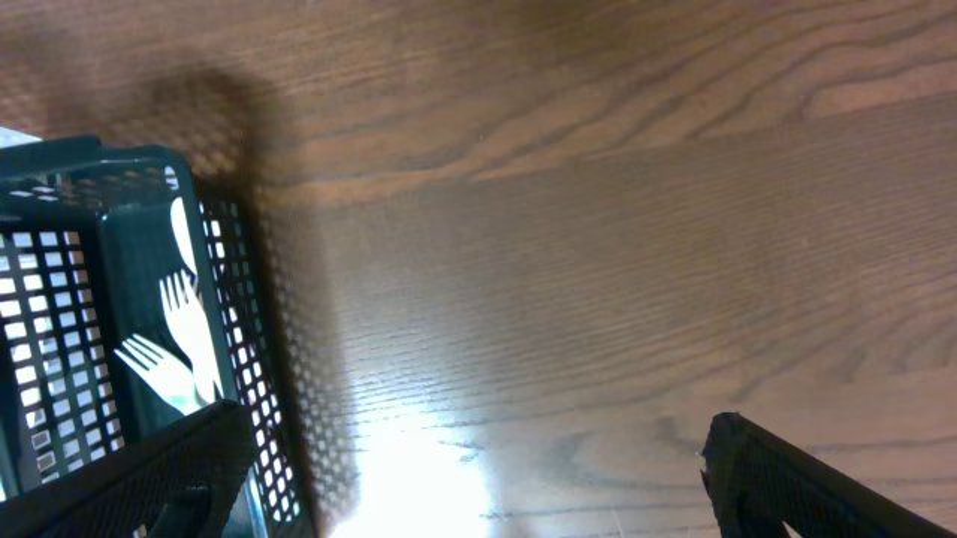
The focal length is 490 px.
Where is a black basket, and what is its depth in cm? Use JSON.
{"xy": [87, 193], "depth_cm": 27.2}
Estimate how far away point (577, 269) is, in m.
0.321
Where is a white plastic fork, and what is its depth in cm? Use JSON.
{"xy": [151, 360], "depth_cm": 31.3}
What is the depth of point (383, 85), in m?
0.314
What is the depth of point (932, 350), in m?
0.320
